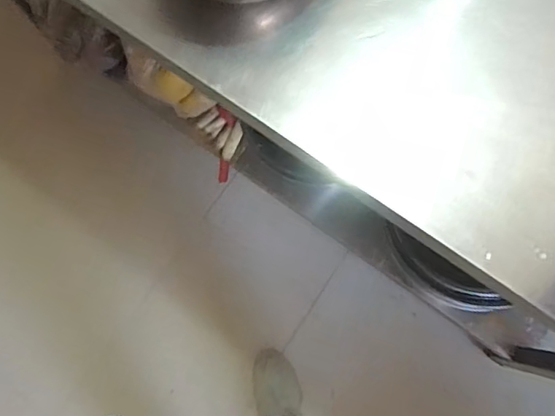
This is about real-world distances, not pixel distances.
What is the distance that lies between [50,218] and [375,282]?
959 mm

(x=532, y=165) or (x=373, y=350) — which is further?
(x=373, y=350)

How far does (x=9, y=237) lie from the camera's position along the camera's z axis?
1.601m

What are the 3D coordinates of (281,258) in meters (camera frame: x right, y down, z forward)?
(0.010, 0.129, 1.428)

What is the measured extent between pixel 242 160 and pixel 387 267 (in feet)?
1.390

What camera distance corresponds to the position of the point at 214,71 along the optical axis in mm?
669

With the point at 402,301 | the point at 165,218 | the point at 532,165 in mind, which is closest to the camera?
the point at 532,165

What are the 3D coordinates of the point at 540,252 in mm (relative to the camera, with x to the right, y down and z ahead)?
(300, 48, 603)

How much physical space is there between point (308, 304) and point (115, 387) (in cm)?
52.5

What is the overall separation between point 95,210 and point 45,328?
338 mm

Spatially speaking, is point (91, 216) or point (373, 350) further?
point (91, 216)

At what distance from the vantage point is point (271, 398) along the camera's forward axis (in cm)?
127.6

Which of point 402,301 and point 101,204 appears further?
point 101,204

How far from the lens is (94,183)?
4.963ft

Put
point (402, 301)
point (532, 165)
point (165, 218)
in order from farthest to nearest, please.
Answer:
point (165, 218) → point (402, 301) → point (532, 165)

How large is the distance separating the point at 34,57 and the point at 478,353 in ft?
5.253

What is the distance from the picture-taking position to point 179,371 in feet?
4.649

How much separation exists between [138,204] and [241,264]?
1.105ft

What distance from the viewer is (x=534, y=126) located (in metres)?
0.642

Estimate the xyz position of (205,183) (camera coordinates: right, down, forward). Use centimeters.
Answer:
(-19.8, -7.2, 143.3)

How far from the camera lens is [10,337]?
1.514m

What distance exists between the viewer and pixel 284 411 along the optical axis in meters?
1.263

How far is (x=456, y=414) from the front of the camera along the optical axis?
136.8cm
